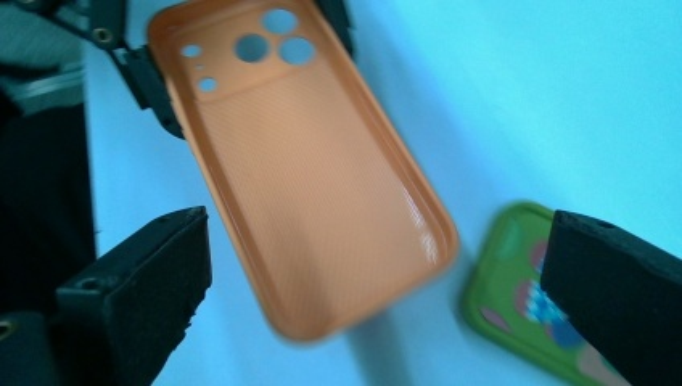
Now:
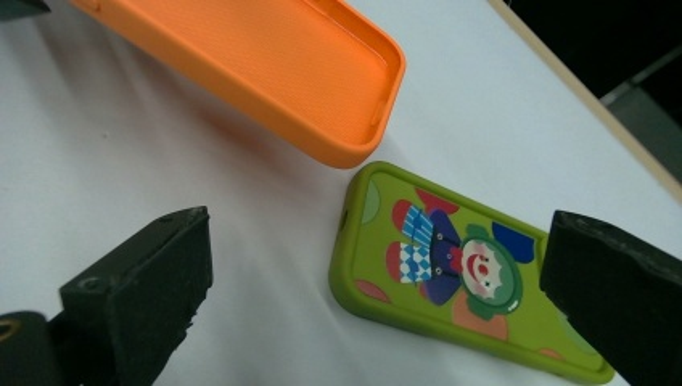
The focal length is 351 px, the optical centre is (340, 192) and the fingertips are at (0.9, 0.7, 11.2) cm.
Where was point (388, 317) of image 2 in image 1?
[509, 345]
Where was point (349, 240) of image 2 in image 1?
[481, 269]
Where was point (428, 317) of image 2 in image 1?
[552, 358]
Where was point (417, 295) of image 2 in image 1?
[542, 332]
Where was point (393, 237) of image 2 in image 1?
[526, 274]
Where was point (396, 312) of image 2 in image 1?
[518, 345]
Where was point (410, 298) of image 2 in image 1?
[535, 334]
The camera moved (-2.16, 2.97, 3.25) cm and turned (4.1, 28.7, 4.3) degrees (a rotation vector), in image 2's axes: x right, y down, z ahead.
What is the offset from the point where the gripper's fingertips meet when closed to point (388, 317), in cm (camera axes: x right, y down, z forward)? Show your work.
Match in image 1: (509, 345)
Lens distortion: small
With the camera's turn undone = (509, 345) rotated by (-4.1, -28.7, -4.3) degrees = (335, 352)
Parallax in x = 335 - 388 = -53 px
Pixels from centre = 335 - 340 = -5 px
Depth = (focal length · move right - pixels from centre · move ahead) / parallax = (351 · (-2.16) - (-5) · 3.25) / (-53) = (-758.16 - (-16.25)) / (-53) = -741.91 / (-53) = 14.0 cm
Right of the camera = (x - centre x) · depth / focal length = (388 - 340) · 14.0 / 351 = 1.9 cm
Down from the camera = (y - centre y) · depth / focal length = (317 - 192) · 14.0 / 351 = 5.0 cm
From the fingertips = (right, down, depth) - fingertips = (1.9, 5.0, 14.0) - (0.9, 0.7, 11.2) = (1.0, 4.3, 2.8) cm
If I closed now, would that point be between the fingertips? no
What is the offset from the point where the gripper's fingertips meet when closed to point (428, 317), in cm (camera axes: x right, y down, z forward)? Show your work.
Match in image 1: (552, 358)
Lens distortion: small
With the camera's turn undone = (552, 358) rotated by (-4.1, -28.7, -4.3) degrees = (369, 353)
Parallax in x = 369 - 428 = -59 px
Pixels from centre = 369 - 340 = 29 px
Depth = (focal length · move right - pixels from centre · move ahead) / parallax = (351 · (-2.16) - 29 · 3.25) / (-59) = (-758.16 - 94.25) / (-59) = -852.41 / (-59) = 14.4 cm
Right of the camera = (x - centre x) · depth / focal length = (428 - 340) · 14.4 / 351 = 3.6 cm
Down from the camera = (y - centre y) · depth / focal length = (317 - 192) · 14.4 / 351 = 5.1 cm
From the fingertips = (right, down, depth) - fingertips = (3.6, 5.1, 14.4) - (0.9, 0.7, 11.2) = (2.7, 4.4, 3.2) cm
If I closed now, would that point be between the fingertips? no
